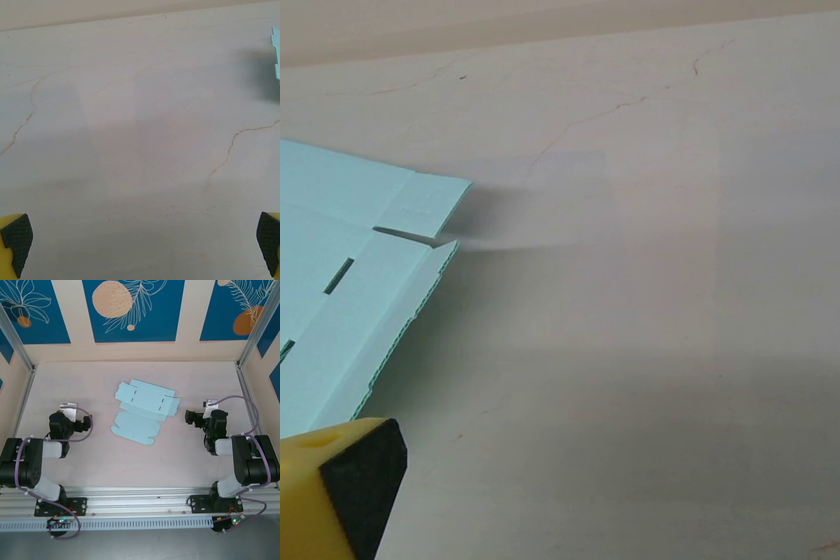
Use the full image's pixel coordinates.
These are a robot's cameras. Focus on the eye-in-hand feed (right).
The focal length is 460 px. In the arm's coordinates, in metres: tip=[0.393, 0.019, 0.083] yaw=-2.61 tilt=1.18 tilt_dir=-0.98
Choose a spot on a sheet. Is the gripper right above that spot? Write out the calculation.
Sheet: pixel (330, 291)
Where the gripper would land: (653, 526)
Error right in the picture ≈ -0.149 m
Error up in the picture ≈ 0.098 m
Picture right, in the arm's axes = (cos(yaw), sin(yaw)) = (cos(-2.61), sin(-2.61)) = (-0.862, -0.507)
Picture up, in the arm's axes = (-sin(yaw), cos(yaw)) = (0.507, -0.862)
Move = error right × picture right + error up × picture up = -0.149 × (-0.862, -0.507) + 0.098 × (0.507, -0.862) = (0.178, -0.009) m
New position = tip + move = (0.393, 0.019) + (0.178, -0.009) = (0.571, 0.010) m
Length of the move = √(0.178² + (-0.009)²) = 0.178 m
Lined up (within 0.02 m)? 0.178 ≥ 0.02, so no
